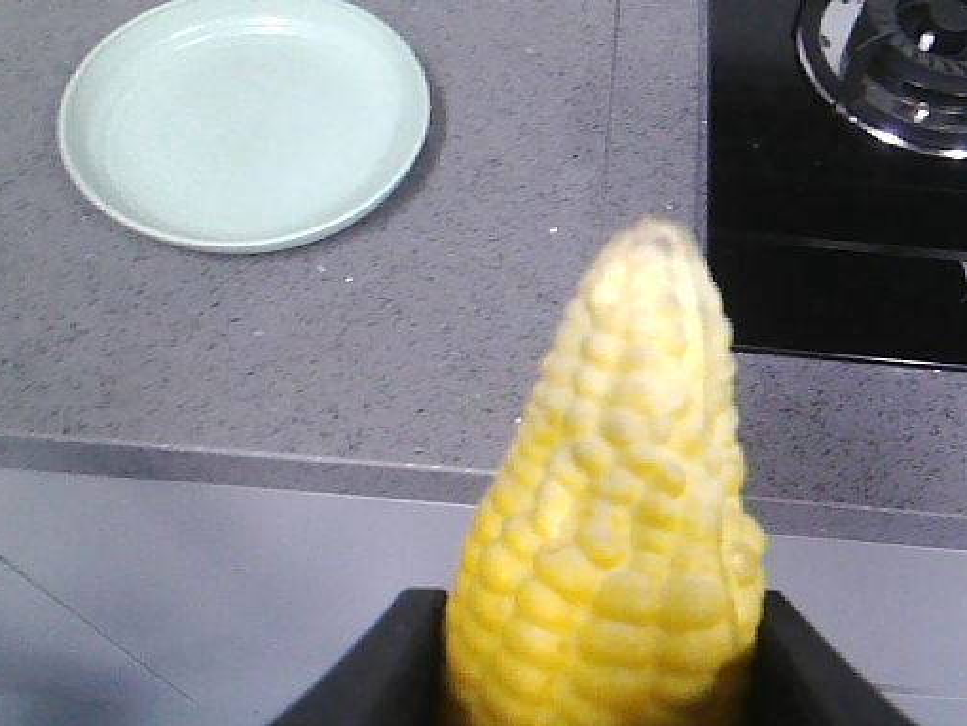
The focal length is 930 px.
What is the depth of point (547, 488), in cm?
10.2
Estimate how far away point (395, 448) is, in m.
0.459
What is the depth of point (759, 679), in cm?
10.3
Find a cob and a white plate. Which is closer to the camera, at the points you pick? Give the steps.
Cob: pixel (602, 620), depth ≈ 9.6 cm
White plate: pixel (226, 124), depth ≈ 54.6 cm
Depths: 9.6 < 54.6
Closer to the camera: cob
